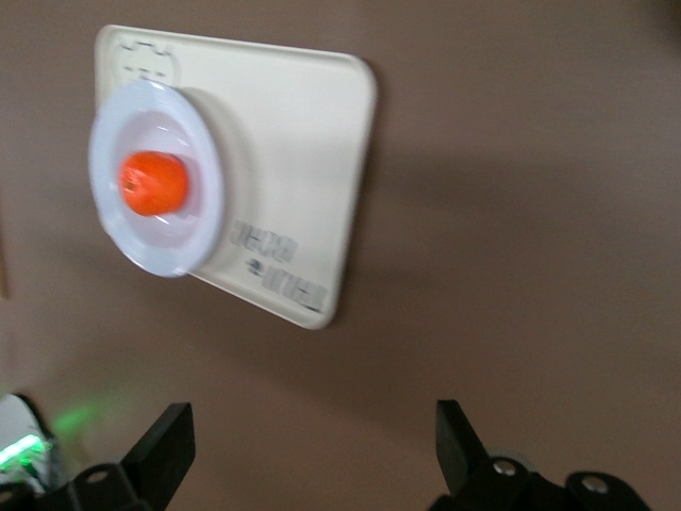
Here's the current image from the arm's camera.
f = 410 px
The real width of the orange is roughly 0.073 meters.
The z-distance from the camera to the plate is 0.498 meters.
